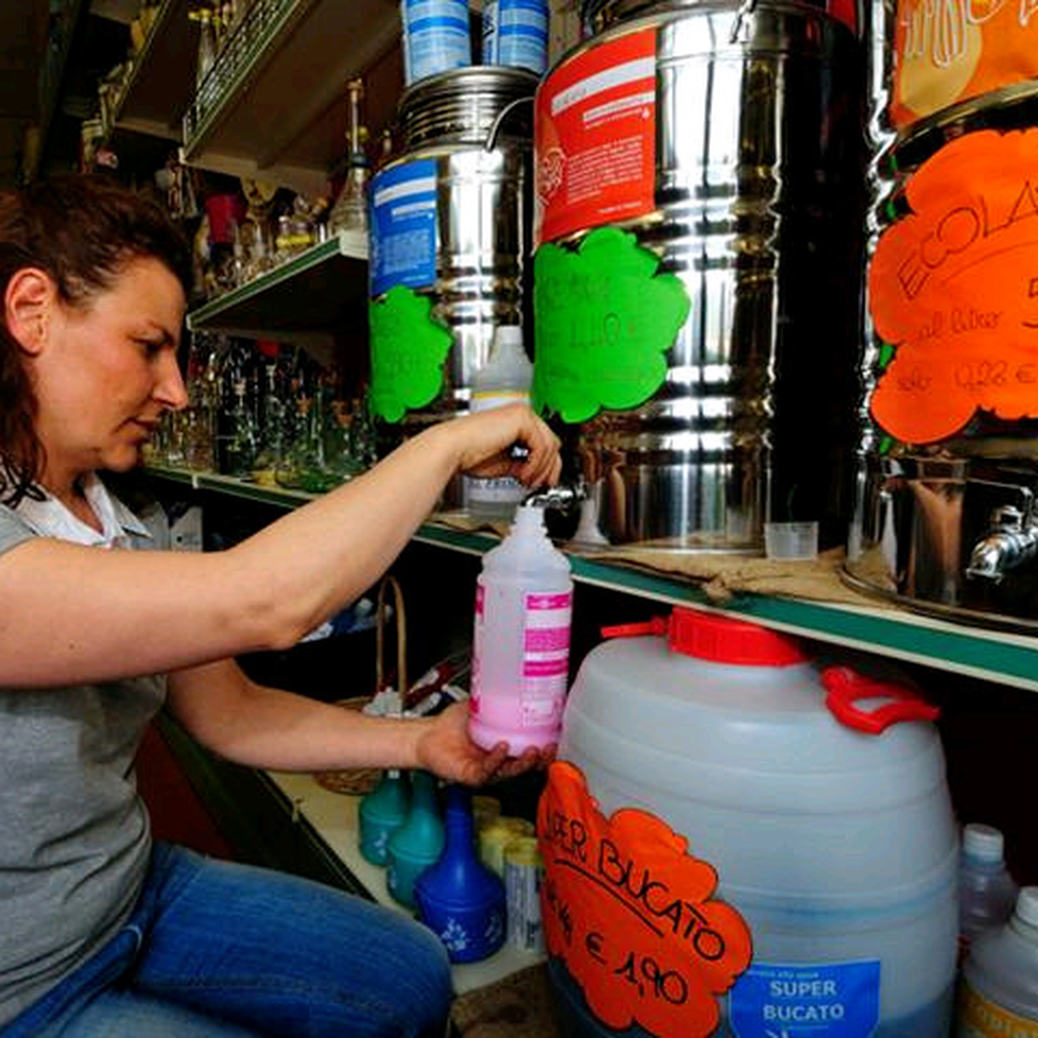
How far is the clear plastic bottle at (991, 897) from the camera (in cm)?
80.1
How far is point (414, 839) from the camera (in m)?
1.30
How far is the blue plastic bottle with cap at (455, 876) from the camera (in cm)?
117.6
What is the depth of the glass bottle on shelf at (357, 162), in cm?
178.0
